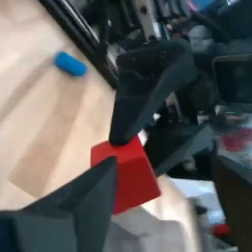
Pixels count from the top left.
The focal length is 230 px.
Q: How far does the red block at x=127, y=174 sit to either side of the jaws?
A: 1.9 centimeters left
